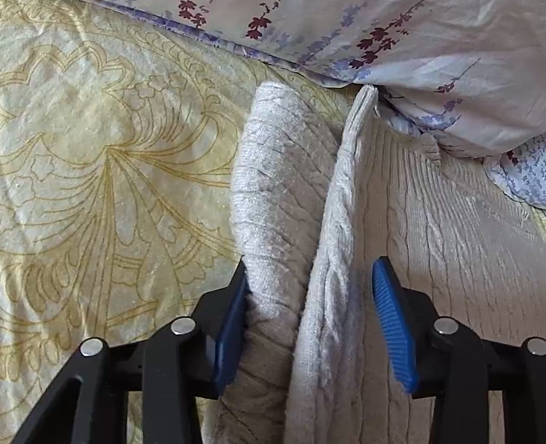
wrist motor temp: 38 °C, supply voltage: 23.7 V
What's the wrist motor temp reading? The wrist motor is at 38 °C.
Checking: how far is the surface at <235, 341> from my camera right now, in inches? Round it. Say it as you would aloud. Three inches
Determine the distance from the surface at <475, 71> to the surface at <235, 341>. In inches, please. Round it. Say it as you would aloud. Eight inches
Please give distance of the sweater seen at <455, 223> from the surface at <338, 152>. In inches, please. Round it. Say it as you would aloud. Four inches
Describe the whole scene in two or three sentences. A pale beige-grey knit garment lies on yellow fabric with a swirling line pattern, with a thick rolled-looking section along its left side. White fabric with reddish and purple floral prints is bunched up at the top. Two black gripper fingers with blue pads reach in from the bottom edge.
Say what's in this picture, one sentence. A two-fingered gripper is positioned over a pale ribbed knit garment lying on a yellow patterned fabric.
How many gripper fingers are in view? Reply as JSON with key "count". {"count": 2}
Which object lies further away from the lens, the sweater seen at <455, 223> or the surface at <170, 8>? The sweater seen at <455, 223>
